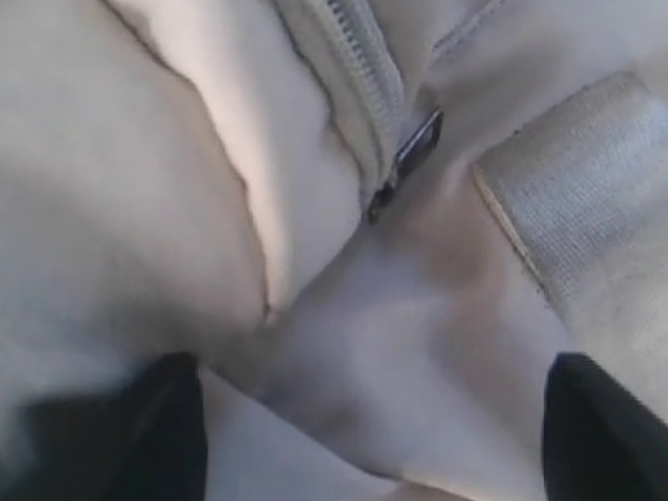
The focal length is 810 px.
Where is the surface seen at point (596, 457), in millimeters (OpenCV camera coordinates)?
(32, 25, 100)

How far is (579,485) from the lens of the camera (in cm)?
10.7

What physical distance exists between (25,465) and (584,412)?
0.068 metres

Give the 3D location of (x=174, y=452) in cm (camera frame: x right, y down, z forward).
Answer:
(-2.0, 2.5, 10.6)

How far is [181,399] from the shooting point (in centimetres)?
10.7

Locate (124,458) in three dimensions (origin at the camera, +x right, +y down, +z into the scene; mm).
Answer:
(-22, 22, 91)

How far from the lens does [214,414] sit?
4.76 inches

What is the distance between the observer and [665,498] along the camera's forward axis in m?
0.081

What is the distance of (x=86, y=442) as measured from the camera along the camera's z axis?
0.093 meters

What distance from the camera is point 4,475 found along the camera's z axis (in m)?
0.099

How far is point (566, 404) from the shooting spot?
0.110 metres

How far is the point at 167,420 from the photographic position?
0.103 metres

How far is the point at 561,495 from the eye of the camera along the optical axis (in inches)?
4.49
